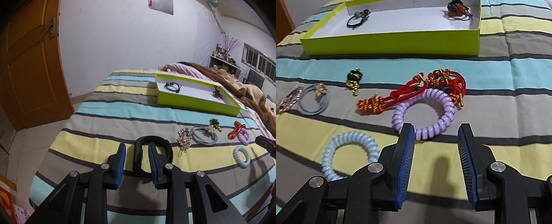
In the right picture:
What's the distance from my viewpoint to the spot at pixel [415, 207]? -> 12.7 centimeters
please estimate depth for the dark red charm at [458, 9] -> 26.0 centimeters
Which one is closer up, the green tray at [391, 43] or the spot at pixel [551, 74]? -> the spot at pixel [551, 74]
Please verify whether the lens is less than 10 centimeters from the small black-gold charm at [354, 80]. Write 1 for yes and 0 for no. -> 0
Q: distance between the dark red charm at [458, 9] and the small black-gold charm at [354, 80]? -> 18.2 centimeters
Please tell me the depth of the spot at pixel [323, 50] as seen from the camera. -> 27.0 centimeters
